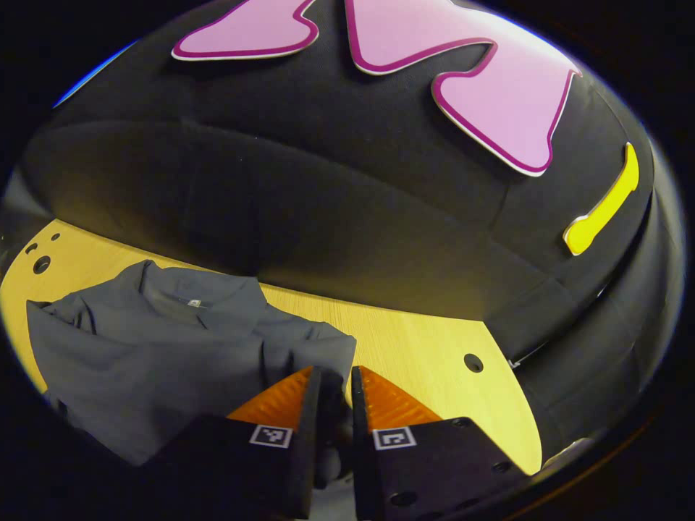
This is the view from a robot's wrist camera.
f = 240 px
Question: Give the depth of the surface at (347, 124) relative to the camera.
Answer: 5.5 in

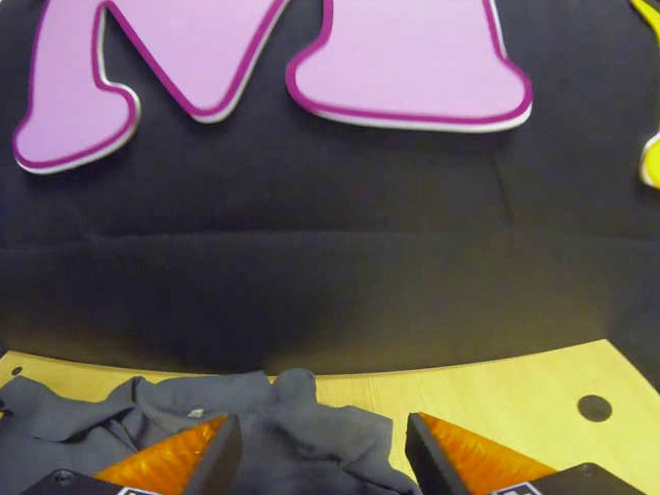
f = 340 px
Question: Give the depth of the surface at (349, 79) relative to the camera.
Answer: 6.7 in

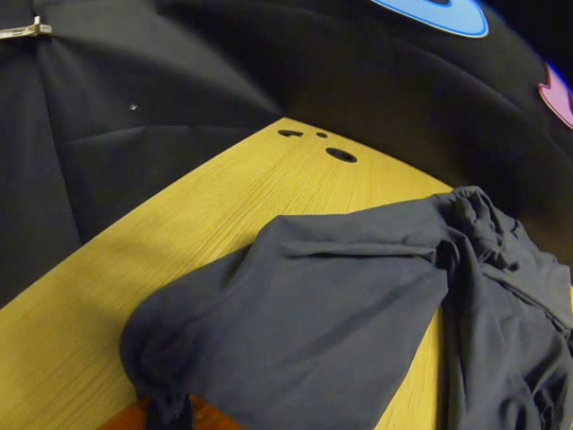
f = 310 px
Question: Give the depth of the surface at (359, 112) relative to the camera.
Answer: 22.2 in

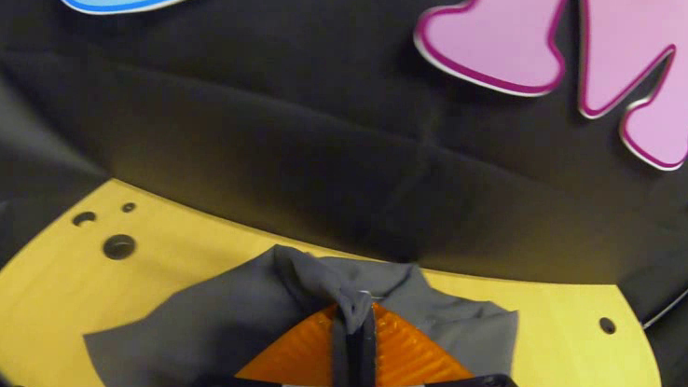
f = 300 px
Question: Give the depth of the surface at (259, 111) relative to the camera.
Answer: 9.3 in

